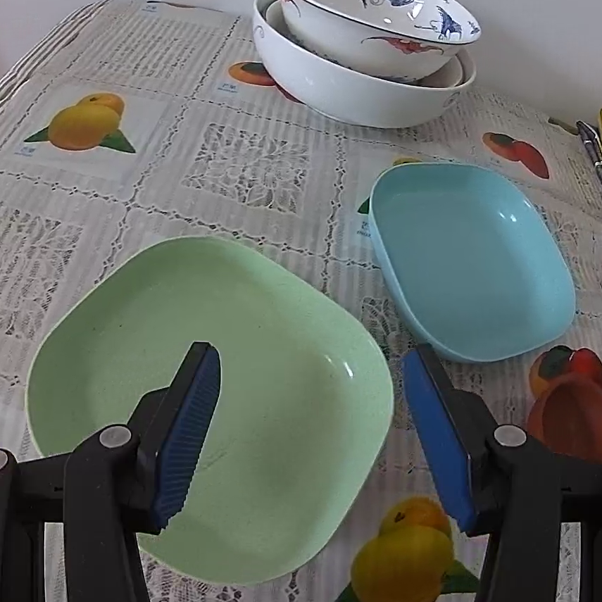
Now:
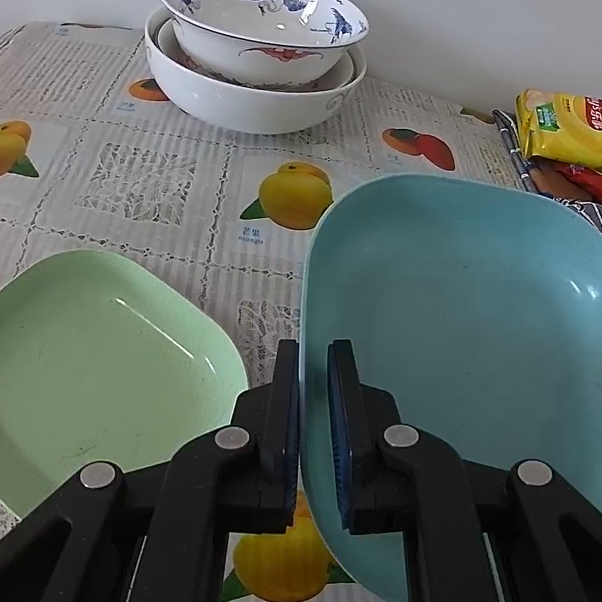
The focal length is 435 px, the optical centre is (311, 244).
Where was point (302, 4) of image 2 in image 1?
[406, 0]
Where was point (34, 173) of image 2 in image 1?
[130, 149]
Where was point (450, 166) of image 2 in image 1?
[545, 174]
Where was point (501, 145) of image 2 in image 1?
[586, 157]
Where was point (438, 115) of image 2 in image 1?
[529, 122]
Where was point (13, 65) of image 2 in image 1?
[98, 38]
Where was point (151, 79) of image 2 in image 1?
[252, 63]
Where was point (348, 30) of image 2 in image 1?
[456, 30]
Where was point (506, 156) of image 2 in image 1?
[592, 168]
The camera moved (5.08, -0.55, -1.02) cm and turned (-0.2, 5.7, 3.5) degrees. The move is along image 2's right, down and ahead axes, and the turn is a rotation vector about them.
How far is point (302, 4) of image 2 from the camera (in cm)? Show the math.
Match in image 1: (406, 0)
Lens distortion: too large to triangulate
Depth by eye ≈ 39.0 cm
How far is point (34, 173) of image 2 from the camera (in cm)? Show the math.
Match in image 1: (130, 149)
Lens distortion: too large to triangulate
Depth by eye ≈ 27.3 cm
